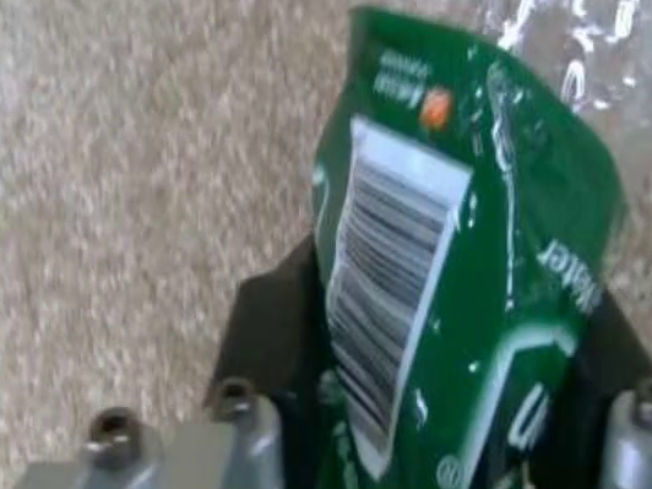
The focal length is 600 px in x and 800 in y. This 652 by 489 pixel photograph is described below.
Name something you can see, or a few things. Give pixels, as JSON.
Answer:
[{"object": "crushed bottle", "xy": [455, 330]}]

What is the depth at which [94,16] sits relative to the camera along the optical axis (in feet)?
0.513

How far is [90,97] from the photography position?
0.507 ft

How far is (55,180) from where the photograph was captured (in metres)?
0.157

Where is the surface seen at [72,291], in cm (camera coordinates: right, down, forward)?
(-6.5, 0.9, 15.8)

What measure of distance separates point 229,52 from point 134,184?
0.034 m

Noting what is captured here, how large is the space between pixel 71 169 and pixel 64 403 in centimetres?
4.7

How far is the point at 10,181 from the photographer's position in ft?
0.541

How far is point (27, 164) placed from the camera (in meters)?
0.162

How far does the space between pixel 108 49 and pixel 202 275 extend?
0.158 ft

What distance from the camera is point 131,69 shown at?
0.149 m

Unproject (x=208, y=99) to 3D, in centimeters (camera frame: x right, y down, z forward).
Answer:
(-2.7, -2.6, 14.5)

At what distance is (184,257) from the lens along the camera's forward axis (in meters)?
0.156

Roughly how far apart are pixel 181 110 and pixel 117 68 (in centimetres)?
2.1

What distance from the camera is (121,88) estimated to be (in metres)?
0.150
